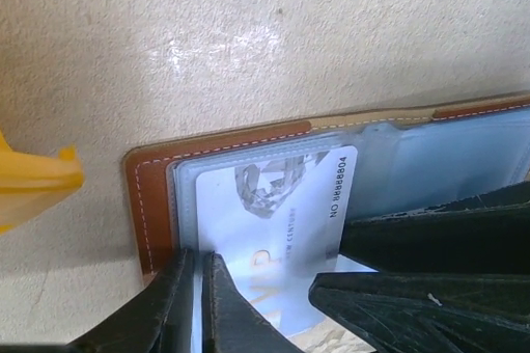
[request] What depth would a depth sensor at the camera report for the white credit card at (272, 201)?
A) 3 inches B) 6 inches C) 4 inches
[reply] B)
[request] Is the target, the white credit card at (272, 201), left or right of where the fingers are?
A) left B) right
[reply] B)
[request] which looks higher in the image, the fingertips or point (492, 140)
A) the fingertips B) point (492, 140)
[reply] B)
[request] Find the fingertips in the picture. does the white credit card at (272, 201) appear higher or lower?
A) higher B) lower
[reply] A)
